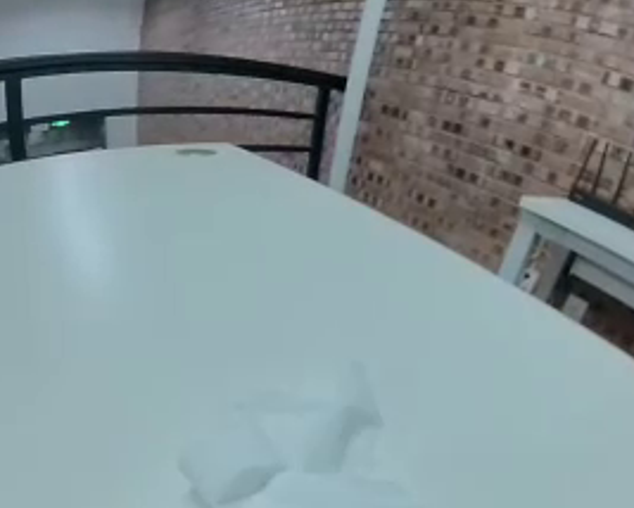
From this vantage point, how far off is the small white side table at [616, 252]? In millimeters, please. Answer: 589 millimeters.
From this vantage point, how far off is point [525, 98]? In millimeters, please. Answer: 1230 millimeters.
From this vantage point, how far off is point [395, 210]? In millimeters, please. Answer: 1791 millimeters.
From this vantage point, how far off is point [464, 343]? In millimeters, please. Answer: 196 millimeters.
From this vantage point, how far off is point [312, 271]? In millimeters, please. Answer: 261 millimeters.
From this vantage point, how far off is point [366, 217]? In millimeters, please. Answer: 389 millimeters.
